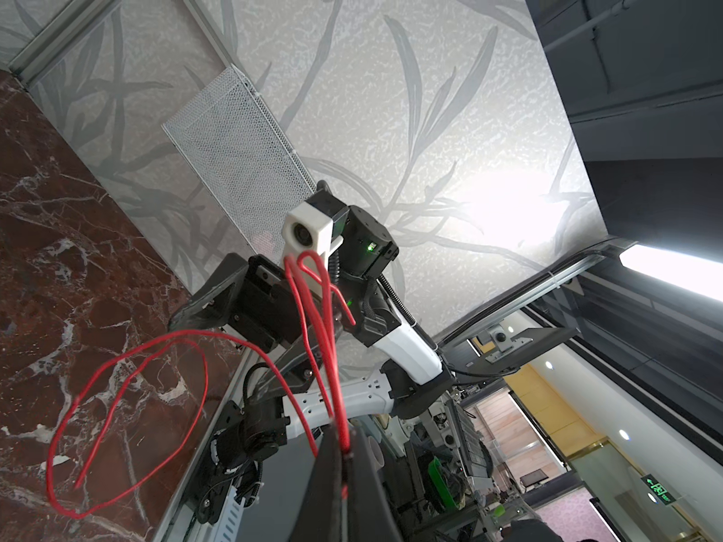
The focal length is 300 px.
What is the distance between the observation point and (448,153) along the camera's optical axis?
731mm

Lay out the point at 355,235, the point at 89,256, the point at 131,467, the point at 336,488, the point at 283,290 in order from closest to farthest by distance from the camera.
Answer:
the point at 336,488, the point at 283,290, the point at 355,235, the point at 131,467, the point at 89,256

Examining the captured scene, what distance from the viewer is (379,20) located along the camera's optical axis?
642 millimetres

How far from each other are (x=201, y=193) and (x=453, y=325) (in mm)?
730

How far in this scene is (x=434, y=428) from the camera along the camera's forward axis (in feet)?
2.835

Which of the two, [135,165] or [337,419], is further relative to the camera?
[135,165]

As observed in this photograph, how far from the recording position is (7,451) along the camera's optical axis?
0.299 meters

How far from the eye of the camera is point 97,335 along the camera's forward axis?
445 millimetres

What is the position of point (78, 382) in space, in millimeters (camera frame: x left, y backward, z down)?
(385, -391, 142)

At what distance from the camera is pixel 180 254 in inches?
29.41

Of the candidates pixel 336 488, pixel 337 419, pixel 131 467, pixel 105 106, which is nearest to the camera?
pixel 336 488

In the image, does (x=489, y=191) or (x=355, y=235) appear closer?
(x=355, y=235)

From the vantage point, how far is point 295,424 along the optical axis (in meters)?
0.506

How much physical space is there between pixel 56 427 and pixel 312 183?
563 mm

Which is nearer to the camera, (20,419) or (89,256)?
(20,419)

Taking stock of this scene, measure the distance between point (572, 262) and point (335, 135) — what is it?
0.663m

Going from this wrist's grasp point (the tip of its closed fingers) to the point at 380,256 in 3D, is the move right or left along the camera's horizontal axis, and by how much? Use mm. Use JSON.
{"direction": "right", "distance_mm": 27}

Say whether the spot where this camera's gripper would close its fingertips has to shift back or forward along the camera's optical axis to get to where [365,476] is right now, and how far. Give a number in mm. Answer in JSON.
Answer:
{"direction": "back", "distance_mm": 23}

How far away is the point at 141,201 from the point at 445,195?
73.7cm

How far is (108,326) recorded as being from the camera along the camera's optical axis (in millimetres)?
469

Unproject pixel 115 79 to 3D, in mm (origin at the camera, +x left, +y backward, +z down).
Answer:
(533, -627, -389)

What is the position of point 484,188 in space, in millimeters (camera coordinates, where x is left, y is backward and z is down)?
(-297, -760, -189)

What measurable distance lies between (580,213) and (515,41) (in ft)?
1.350

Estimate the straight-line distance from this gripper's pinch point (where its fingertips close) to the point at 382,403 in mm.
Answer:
477

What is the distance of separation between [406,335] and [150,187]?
677 mm

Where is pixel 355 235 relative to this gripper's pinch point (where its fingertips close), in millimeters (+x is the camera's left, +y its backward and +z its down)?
(0, -226, -86)

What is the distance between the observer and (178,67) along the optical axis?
632 millimetres
